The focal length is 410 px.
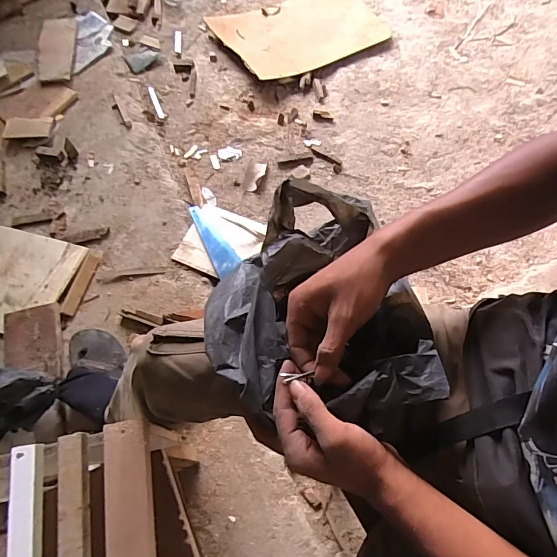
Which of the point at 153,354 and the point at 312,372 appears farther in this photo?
the point at 153,354

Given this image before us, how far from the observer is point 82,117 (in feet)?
4.439

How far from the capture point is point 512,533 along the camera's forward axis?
0.286 metres

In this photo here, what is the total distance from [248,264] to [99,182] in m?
0.921

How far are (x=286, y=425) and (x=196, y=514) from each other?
0.617 m

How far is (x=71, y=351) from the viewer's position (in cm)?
99.8

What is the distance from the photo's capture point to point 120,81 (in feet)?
4.699

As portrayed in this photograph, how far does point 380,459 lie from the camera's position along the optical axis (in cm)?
30.3

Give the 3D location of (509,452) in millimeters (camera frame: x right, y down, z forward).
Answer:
(189, 143, 299)

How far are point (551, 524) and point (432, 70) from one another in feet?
4.907

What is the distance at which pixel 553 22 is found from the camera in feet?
4.847

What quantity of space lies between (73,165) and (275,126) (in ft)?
1.959

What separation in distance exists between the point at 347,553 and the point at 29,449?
24.23 inches

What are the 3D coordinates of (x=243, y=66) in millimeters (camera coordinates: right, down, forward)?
(-105, -700, 1472)

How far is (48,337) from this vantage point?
1.002m

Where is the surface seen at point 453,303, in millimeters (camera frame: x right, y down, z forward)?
(465, 68, 1022)

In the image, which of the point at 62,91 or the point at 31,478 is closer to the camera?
the point at 31,478

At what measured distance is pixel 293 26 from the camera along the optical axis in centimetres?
152.6

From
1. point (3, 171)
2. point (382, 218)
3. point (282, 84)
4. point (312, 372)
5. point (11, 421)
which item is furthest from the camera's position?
point (282, 84)

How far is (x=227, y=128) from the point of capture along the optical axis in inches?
53.44

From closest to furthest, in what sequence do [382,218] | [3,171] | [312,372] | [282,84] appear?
[312,372] → [382,218] → [3,171] → [282,84]

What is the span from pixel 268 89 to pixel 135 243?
685 millimetres

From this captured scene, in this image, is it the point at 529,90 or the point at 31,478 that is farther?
the point at 529,90
